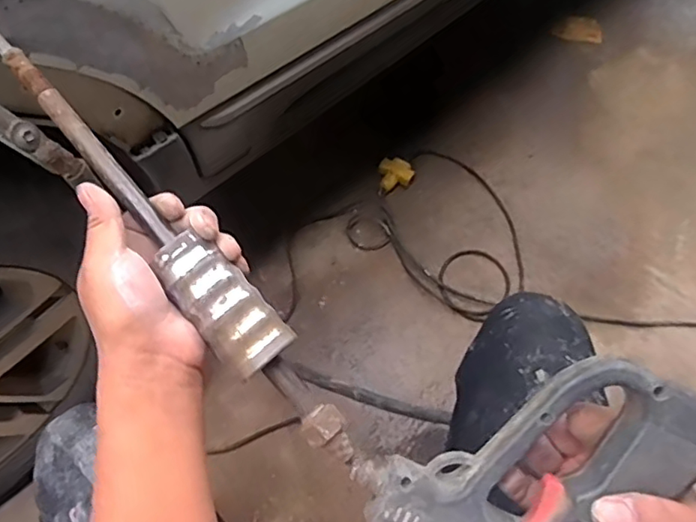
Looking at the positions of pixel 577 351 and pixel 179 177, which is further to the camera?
pixel 179 177

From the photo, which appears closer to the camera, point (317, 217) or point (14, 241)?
point (14, 241)

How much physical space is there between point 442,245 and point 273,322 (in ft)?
3.186

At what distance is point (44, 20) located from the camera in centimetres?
47.9

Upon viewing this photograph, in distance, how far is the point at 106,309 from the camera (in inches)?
13.39

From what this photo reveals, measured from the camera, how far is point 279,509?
0.997m

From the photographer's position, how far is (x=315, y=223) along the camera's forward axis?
1.329m

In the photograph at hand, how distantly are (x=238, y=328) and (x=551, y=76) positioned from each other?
56.76 inches

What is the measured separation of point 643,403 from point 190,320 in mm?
270

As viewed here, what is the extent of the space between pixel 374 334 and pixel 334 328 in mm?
81

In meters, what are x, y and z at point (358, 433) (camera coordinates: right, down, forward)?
(0.014, 0.315, 1.086)

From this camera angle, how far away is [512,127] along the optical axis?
4.935 feet

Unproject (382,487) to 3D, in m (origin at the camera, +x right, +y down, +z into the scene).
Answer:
(0.018, 0.137, 0.361)

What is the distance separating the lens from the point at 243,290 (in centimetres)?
37.7

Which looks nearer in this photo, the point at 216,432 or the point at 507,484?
the point at 507,484

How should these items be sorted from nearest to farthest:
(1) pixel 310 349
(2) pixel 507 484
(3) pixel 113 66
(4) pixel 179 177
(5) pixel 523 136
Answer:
(2) pixel 507 484 → (3) pixel 113 66 → (4) pixel 179 177 → (1) pixel 310 349 → (5) pixel 523 136

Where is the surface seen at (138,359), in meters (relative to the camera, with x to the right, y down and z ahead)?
(-0.128, 0.060, 0.343)

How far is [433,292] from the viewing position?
124.3 cm

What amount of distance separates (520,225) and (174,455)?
44.58 inches

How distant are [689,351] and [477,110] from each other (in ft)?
2.319

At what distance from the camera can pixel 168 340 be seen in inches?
14.06

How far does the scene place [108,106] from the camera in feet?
2.056

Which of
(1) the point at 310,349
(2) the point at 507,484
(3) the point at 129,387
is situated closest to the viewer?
(3) the point at 129,387
